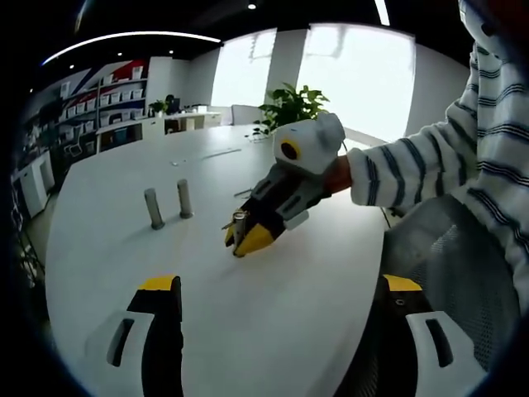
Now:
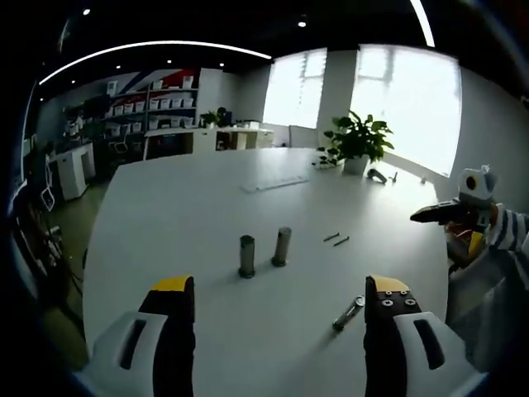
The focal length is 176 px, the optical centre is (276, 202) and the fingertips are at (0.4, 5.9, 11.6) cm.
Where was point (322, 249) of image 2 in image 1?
[230, 202]
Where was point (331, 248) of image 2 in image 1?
[238, 200]
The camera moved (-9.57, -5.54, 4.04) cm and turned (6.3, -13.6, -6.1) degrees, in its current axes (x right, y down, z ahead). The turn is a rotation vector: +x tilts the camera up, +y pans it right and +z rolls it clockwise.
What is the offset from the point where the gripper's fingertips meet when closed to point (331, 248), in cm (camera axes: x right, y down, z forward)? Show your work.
Same point in image 1: (238, 200)
Lens distortion: small
Without the rotation = (238, 200) rotated by (-6.3, 13.6, 6.1) degrees = (280, 218)
Disparity in x = 280 − 331 = -51 px
Pixels from centre = 280 − 276 = 4 px
Depth = (focal length × move right − pixels from centre × move ahead) ÷ disparity = (176 × (-9.57) − 4 × 4.04) ÷ (-51) = (-1684.32 − 16.16) ÷ (-51) = -1700.48 ÷ (-51) = 33.3 cm
Right of the camera ≈ 10.8 cm
Down from the camera ≈ 9.1 cm
Offset = (right, down, depth) − fingertips = (10.8, 9.1, 33.3) − (0.4, 5.9, 11.6) = (10.4, 3.2, 21.7) cm
Would the fingertips close on that exact spot? no
